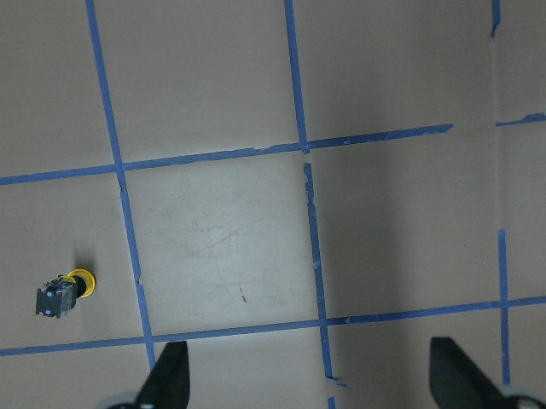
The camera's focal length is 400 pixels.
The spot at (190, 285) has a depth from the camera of 53.6 cm.
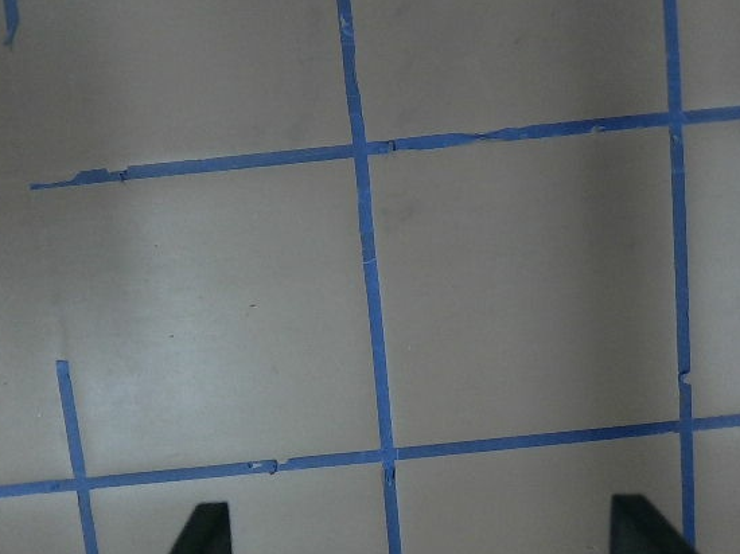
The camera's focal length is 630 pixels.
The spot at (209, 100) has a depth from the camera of 46.7 cm.
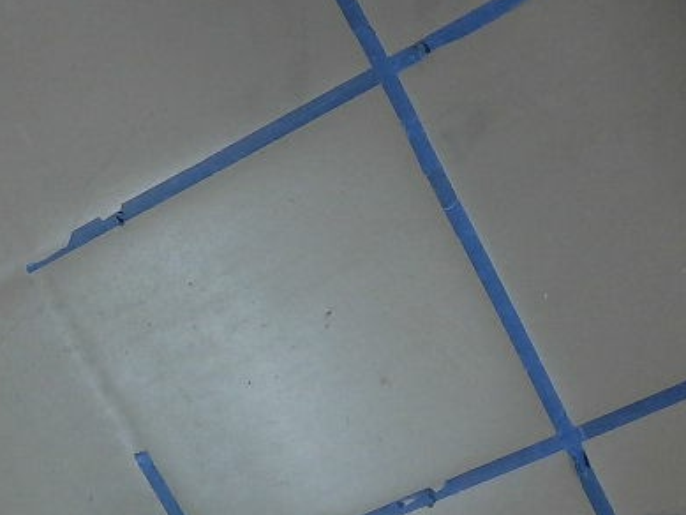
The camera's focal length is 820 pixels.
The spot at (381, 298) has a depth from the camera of 48.2 cm.
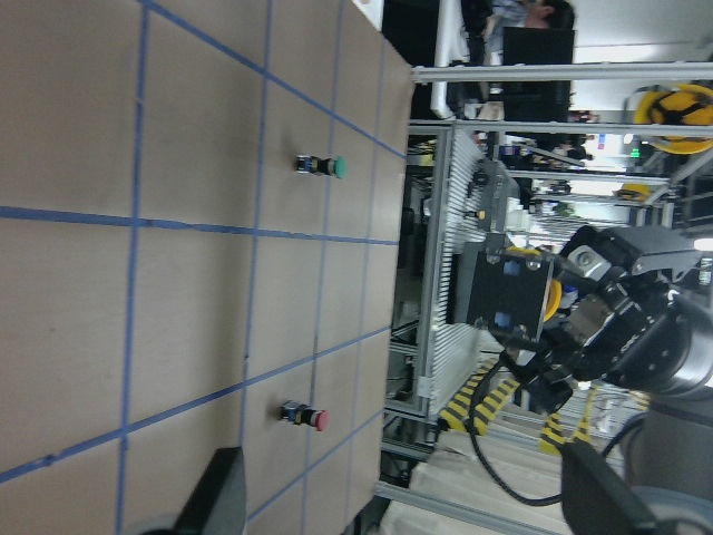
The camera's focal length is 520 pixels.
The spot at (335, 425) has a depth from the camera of 118.0 cm.
